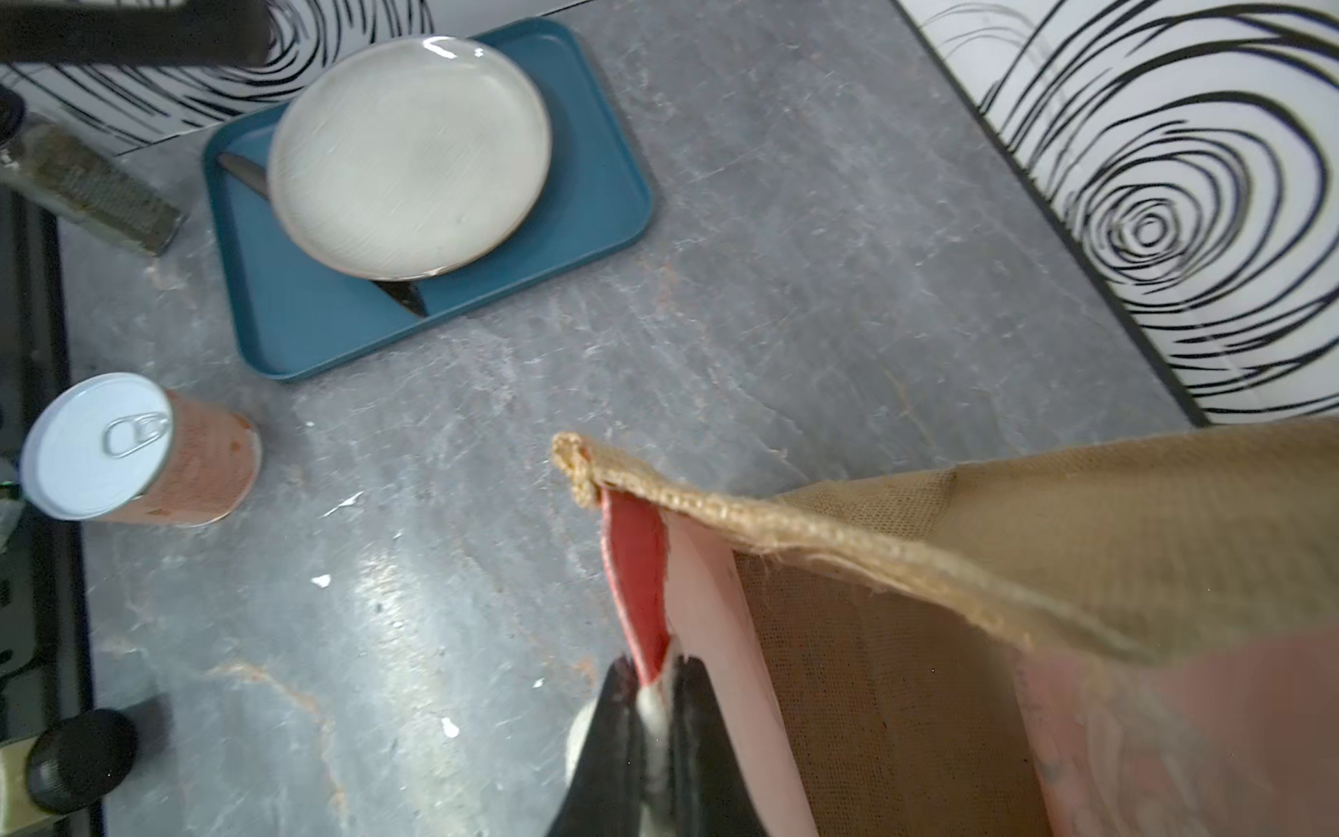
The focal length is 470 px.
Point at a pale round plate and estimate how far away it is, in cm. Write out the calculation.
Position in the image: (411, 146)
Endpoints: (280, 223), (539, 94)
Size in pixels = sqrt((539 - 280)^2 + (223 - 94)^2) = 289 px
Real size ≈ 20.5 cm
Distance = focal length * real size / size in pixels = 470 * 20.5 / 289 = 33.3 cm
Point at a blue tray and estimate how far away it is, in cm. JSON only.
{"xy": [314, 318], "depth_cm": 33.4}
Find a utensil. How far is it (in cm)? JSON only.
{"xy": [239, 167], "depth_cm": 36.1}
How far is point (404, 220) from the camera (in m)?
0.345
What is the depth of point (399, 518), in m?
0.303
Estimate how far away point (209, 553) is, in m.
0.296
